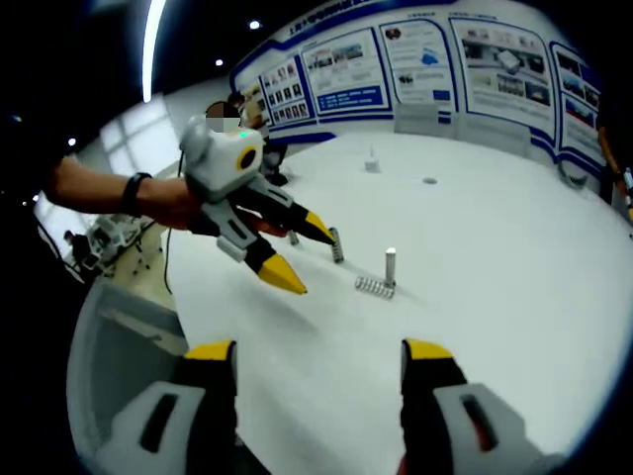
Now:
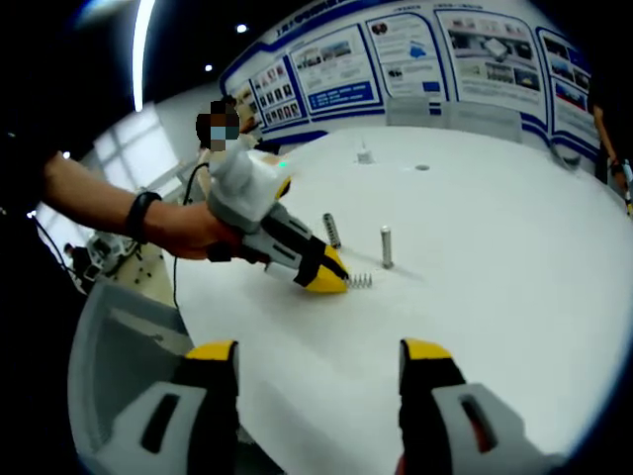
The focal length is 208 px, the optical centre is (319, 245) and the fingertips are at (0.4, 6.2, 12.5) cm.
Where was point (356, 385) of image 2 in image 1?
[354, 394]
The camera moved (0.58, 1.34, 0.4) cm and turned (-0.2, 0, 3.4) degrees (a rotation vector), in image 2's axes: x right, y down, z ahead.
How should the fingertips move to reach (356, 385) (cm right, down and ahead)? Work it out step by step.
Match in image 1: (354, 394)
Lens distortion: too large to triangulate
Depth by eye ≈ 15.5 cm
Right of the camera ≈ 3.3 cm
Down from the camera ≈ 12.7 cm
From the fingertips = (right, down, depth) − fingertips = (3.3, 12.7, 15.5) − (0.4, 6.2, 12.5) = (2.9, 6.5, 3.0) cm
Between the fingers? no
